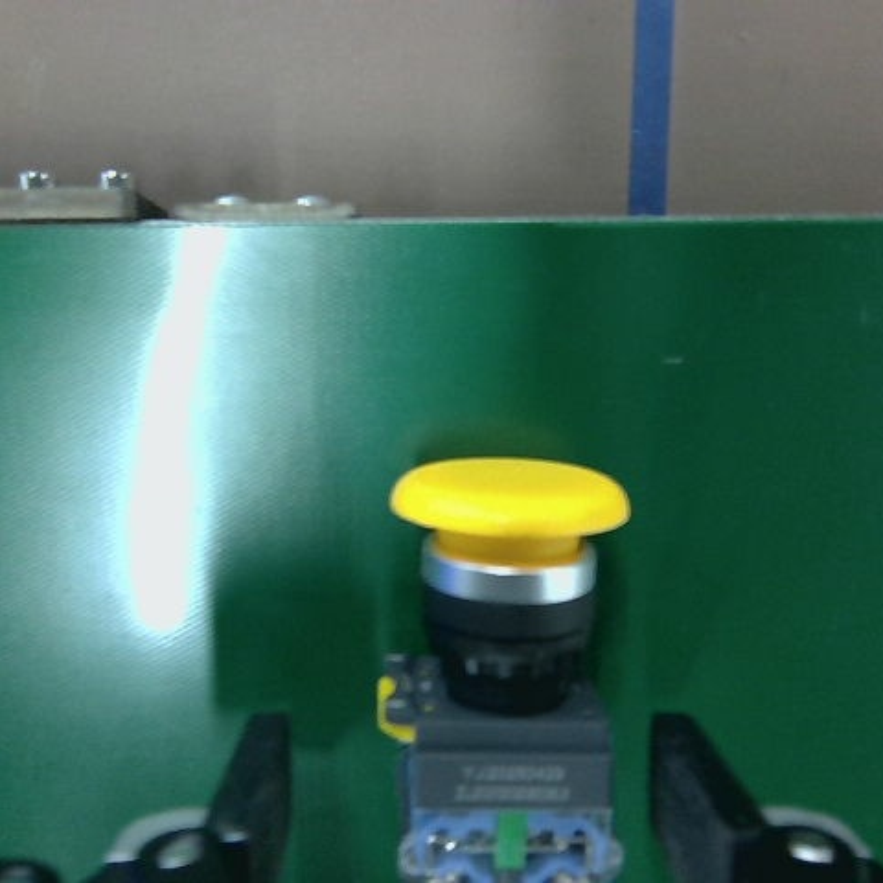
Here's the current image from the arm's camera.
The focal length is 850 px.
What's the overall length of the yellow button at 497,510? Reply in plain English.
The estimate for the length of the yellow button at 497,510 is 1.6 inches.

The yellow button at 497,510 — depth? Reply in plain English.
The depth of the yellow button at 497,510 is 5.6 inches.

